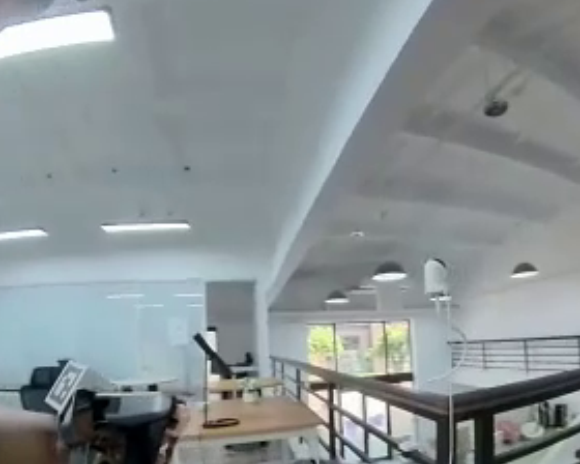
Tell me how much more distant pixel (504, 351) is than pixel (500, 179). 1.43 metres.
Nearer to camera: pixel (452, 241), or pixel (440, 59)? Pixel (440, 59).
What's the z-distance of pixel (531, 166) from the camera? 4.20 metres.
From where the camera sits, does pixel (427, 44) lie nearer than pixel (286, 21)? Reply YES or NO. YES.
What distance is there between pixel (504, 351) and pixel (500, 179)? 4.31 metres.
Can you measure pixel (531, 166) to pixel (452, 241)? 2.96 metres.
